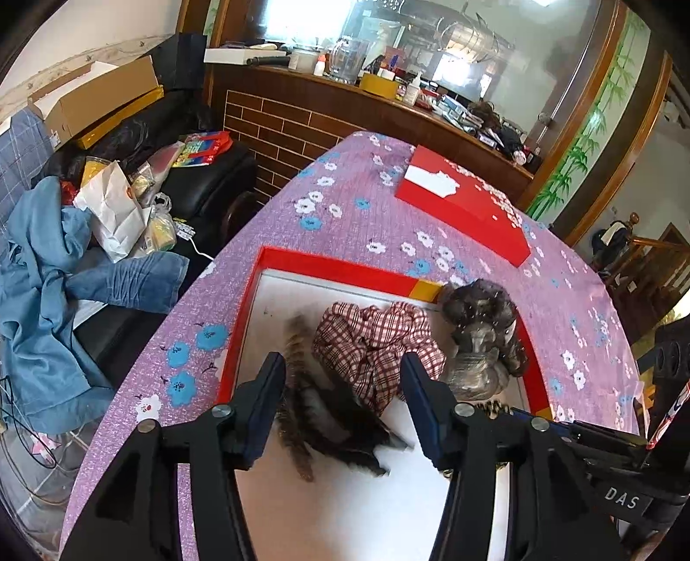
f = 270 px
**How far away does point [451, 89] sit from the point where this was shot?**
approx. 66.0 cm

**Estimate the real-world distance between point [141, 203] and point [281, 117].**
approx. 51.7 cm

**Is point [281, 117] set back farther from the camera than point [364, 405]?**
yes

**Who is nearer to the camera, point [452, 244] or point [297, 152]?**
point [452, 244]

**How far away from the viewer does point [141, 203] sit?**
approx. 59.2 cm

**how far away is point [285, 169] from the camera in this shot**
approx. 87.7 cm

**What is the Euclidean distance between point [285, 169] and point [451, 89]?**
approx. 64.3 cm

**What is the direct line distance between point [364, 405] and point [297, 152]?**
approx. 85.6 cm

